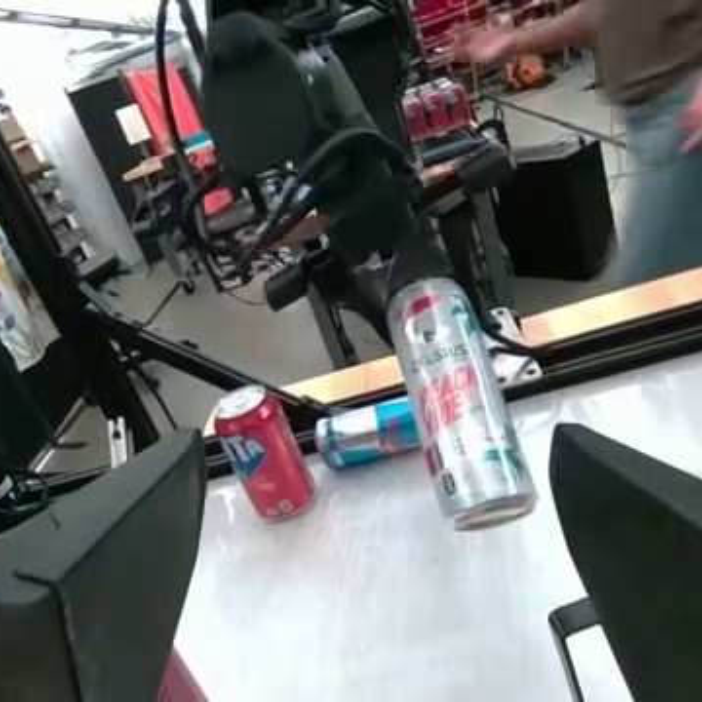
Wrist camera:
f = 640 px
What's the distance from the claw tips to the can?
1) 28.2 cm
2) 56.5 cm
Answer: 1
